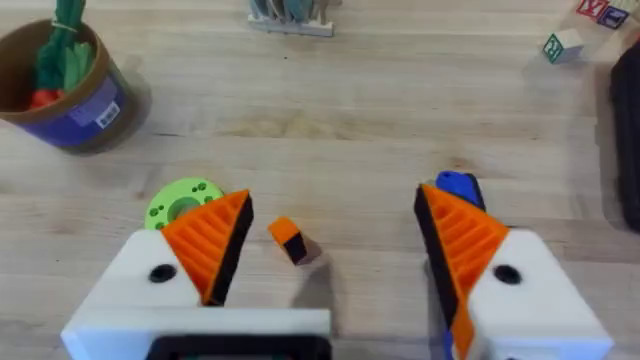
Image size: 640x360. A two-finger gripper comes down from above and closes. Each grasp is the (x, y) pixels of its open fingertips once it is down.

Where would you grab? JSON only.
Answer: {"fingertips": [[547, 36], [572, 68]]}

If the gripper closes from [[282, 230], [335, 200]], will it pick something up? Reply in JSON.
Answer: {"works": false, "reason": "finger_hits_object"}

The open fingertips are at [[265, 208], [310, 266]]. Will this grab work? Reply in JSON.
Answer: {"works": true}

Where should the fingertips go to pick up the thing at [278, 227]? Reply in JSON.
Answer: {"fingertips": [[268, 250], [304, 222]]}

